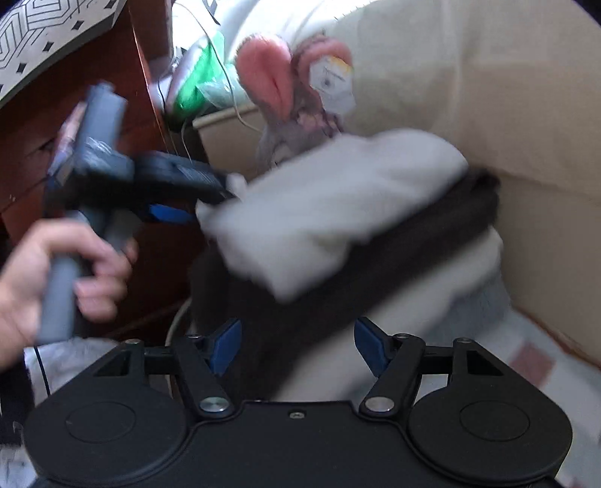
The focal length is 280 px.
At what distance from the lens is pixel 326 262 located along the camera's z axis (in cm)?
23.7

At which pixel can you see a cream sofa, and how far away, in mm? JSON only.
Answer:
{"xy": [507, 94], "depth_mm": 246}

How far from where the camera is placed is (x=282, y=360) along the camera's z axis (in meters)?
0.24

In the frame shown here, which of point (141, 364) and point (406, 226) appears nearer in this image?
point (141, 364)

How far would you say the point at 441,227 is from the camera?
249 millimetres

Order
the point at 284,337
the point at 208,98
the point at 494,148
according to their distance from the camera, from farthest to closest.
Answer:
the point at 208,98
the point at 494,148
the point at 284,337

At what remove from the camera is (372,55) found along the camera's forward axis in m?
0.44

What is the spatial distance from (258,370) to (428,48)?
0.52 meters

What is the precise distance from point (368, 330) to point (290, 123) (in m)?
0.41

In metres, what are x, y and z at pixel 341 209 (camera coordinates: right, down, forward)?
(0.039, -0.045, 0.237)

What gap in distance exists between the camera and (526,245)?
0.32 meters

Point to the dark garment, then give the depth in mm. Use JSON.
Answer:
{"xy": [338, 300], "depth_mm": 241}

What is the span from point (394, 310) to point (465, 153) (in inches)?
11.70

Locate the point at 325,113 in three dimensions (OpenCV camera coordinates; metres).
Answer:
(0.048, -0.241, 0.411)

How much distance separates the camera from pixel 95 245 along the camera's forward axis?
5.50 inches

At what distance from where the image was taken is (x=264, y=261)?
0.22 metres

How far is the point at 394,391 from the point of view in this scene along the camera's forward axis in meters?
0.06

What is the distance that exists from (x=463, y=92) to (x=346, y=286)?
354mm

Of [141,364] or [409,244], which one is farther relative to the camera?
[409,244]
